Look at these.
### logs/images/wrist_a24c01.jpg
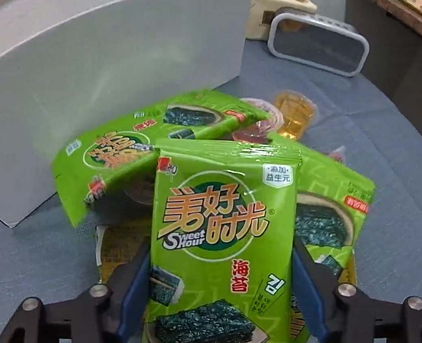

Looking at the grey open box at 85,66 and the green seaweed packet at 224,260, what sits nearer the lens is the green seaweed packet.
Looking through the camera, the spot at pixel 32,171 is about 14.6cm away.
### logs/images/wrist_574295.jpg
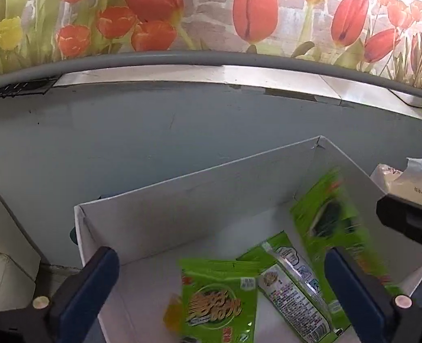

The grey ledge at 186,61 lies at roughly 29.2cm from the camera.
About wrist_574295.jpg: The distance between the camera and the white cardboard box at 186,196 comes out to 23.6cm.
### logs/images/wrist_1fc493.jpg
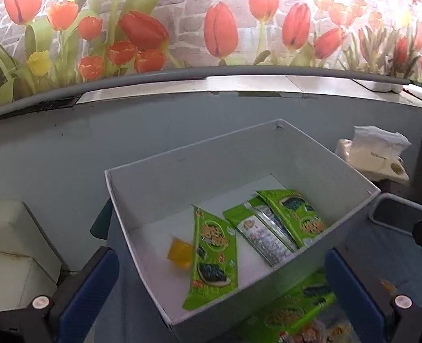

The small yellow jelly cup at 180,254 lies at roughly 30.6cm from the camera.
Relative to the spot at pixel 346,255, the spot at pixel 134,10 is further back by 24.0cm.
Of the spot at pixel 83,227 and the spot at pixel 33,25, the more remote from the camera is the spot at pixel 83,227.
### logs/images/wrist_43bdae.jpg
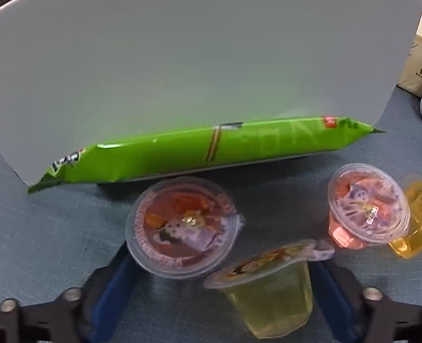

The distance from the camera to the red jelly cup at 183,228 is 9.8cm.
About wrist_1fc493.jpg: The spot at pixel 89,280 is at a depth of 8.2cm.
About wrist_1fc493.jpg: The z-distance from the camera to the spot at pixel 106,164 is 54.4cm.
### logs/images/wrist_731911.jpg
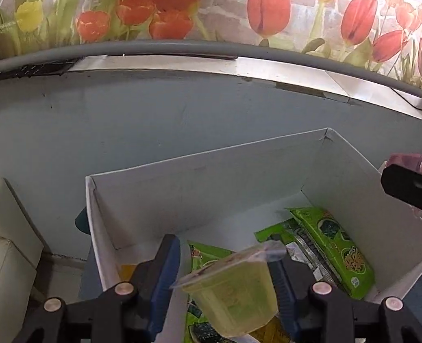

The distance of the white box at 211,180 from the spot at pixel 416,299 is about 34.1cm.
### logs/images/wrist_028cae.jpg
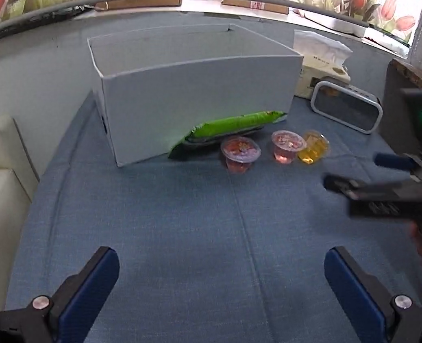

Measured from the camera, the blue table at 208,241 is 23.6cm away.
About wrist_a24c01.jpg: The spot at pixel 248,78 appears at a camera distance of 27.5cm.
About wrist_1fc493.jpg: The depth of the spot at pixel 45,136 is 47.9cm.
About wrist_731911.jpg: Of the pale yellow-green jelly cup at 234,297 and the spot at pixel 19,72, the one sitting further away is the spot at pixel 19,72.
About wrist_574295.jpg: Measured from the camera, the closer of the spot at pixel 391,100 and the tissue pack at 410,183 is the tissue pack at 410,183.
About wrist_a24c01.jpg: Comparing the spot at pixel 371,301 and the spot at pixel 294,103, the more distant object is the spot at pixel 294,103.
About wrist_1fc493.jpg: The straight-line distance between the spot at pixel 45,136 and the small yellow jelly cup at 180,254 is 42.2cm.
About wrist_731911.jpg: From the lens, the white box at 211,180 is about 25.6cm away.
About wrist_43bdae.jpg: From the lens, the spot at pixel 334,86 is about 13.5cm away.
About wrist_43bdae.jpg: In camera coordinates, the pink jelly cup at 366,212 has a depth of 9.8cm.
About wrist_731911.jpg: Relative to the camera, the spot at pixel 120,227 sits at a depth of 24.4cm.
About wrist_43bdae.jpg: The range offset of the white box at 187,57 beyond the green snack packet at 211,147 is 2.0cm.
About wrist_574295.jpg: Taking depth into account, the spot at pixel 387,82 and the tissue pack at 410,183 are 19.1cm apart.
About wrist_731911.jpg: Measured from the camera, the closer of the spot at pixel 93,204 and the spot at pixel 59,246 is the spot at pixel 93,204.
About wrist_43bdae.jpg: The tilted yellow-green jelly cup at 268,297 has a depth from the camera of 8.6cm.
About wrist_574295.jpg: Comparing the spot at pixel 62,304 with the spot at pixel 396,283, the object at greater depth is the spot at pixel 396,283.
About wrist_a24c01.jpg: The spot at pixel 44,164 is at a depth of 15.2cm.
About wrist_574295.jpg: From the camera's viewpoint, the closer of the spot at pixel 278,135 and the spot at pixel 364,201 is the spot at pixel 364,201.
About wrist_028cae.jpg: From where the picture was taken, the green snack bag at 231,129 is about 28.1cm away.
